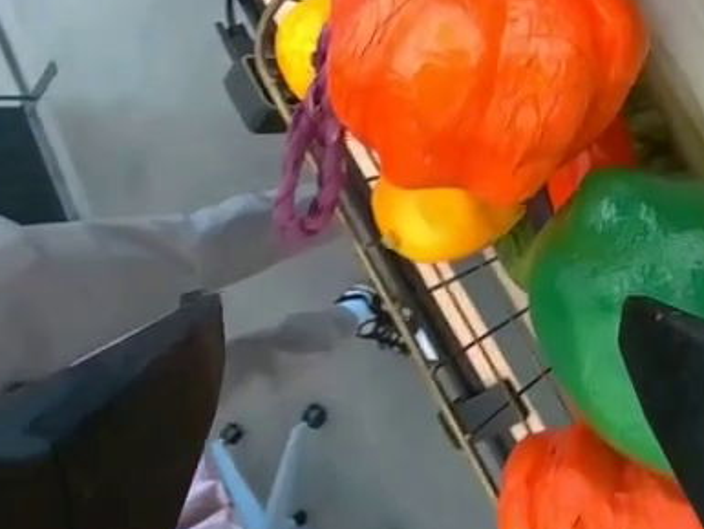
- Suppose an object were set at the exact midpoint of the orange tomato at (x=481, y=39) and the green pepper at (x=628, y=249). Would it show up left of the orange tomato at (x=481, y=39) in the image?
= no
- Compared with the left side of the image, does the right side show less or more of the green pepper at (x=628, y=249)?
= more
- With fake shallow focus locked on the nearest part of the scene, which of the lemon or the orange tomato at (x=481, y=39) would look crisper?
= the orange tomato
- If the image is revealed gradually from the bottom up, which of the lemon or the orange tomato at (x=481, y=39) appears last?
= the orange tomato
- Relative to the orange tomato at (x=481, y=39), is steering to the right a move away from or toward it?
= toward
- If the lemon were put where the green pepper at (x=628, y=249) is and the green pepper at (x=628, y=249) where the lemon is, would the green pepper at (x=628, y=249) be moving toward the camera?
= no
